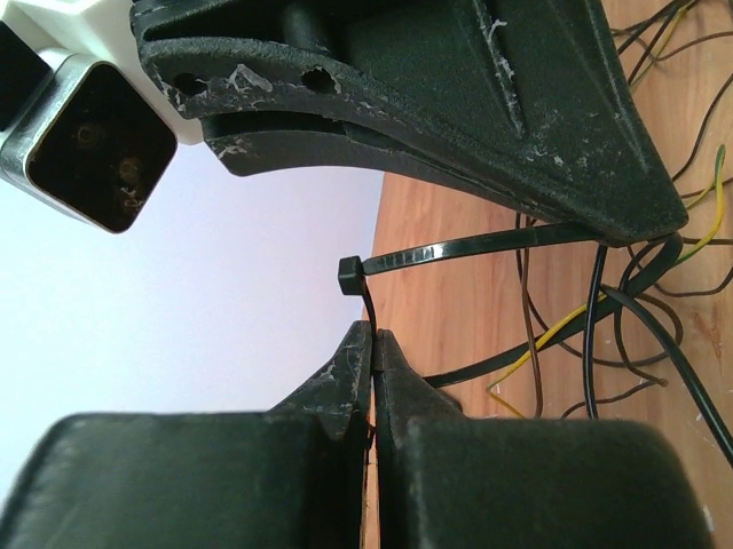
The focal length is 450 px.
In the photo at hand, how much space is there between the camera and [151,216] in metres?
0.62

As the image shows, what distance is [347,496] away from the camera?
0.06 m

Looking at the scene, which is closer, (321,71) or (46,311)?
(321,71)

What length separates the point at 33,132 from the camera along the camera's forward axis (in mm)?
118

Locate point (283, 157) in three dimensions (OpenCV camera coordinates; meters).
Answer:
(-0.027, -0.036, 0.133)

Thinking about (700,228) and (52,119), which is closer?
(52,119)

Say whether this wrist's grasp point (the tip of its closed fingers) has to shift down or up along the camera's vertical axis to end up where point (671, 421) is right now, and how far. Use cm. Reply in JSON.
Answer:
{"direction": "down", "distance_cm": 4.4}

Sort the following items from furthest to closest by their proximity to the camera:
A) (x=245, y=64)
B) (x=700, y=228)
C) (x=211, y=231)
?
(x=211, y=231), (x=700, y=228), (x=245, y=64)

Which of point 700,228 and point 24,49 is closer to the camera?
point 24,49

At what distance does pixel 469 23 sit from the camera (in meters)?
0.10

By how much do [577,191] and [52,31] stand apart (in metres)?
0.14

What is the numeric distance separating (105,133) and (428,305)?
0.36 m

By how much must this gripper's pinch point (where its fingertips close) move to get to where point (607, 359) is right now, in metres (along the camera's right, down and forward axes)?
(0.124, 0.024, 0.085)

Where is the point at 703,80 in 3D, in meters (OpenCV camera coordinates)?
(0.166, -0.099, 0.221)

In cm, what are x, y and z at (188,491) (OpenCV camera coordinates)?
(-1.3, 1.5, 3.0)

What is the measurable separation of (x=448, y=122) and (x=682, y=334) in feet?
0.56

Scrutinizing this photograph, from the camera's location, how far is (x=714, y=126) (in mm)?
210

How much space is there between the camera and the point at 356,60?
0.11m

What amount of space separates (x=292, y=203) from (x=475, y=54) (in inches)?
24.65

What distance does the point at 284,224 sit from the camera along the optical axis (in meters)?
0.69

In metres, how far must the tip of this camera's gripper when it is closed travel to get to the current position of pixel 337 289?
0.54

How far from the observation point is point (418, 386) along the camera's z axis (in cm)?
9.3

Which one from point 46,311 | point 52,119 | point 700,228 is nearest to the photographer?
point 52,119

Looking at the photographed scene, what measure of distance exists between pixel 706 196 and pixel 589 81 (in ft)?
0.51

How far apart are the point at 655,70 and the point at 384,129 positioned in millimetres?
232

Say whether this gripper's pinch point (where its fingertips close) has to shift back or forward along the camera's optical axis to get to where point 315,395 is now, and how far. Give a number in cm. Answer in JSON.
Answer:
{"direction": "back", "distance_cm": 6.3}

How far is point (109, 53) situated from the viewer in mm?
126
